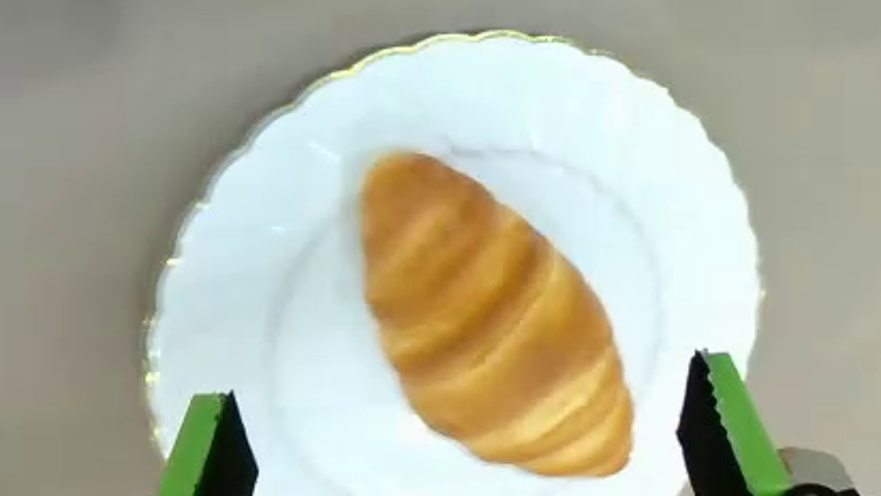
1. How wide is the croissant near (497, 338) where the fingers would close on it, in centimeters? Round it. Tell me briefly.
Edge to edge, the croissant near (497, 338) spans 6 centimeters.
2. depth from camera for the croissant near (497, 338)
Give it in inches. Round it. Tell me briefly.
The z-distance from the camera to the croissant near (497, 338) is 9 inches.
